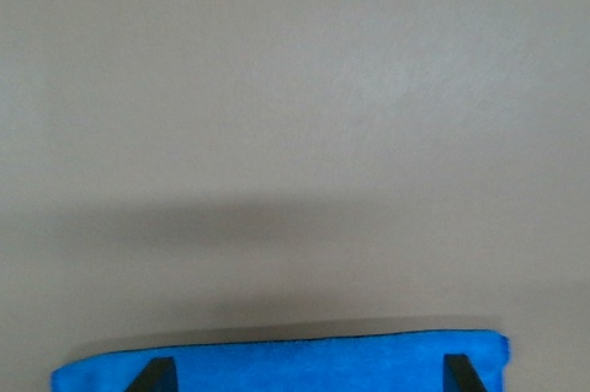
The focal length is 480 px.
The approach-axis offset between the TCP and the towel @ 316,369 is 14.1 cm.
